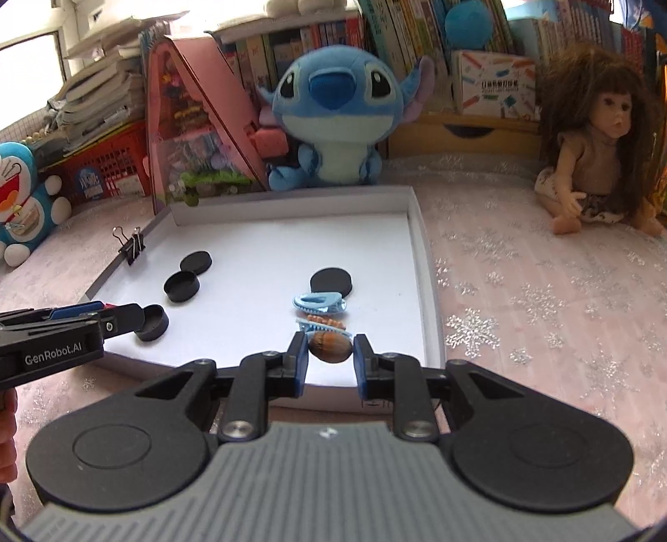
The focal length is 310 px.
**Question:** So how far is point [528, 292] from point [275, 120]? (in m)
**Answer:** 0.335 meters

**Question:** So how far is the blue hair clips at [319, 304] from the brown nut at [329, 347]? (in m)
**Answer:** 0.089 meters

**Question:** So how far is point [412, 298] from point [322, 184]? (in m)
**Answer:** 0.173 meters

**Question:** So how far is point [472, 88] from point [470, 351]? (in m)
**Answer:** 0.353 meters

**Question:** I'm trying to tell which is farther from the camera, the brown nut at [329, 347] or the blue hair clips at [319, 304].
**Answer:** The blue hair clips is the more distant one.

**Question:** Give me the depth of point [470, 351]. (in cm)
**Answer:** Around 19.0 centimeters.

